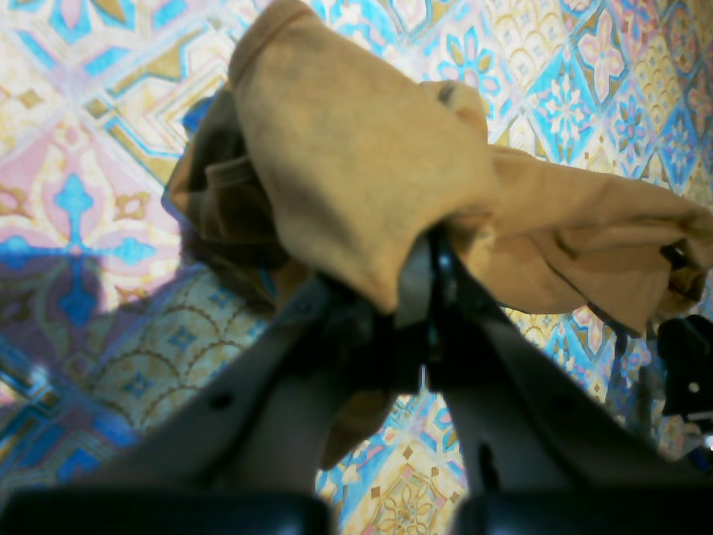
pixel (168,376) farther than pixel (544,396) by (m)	0.157
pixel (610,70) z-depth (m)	0.408
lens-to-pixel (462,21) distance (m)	0.308
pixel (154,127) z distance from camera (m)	0.212
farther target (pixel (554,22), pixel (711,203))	pixel (711,203)
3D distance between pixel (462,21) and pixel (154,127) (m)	0.239
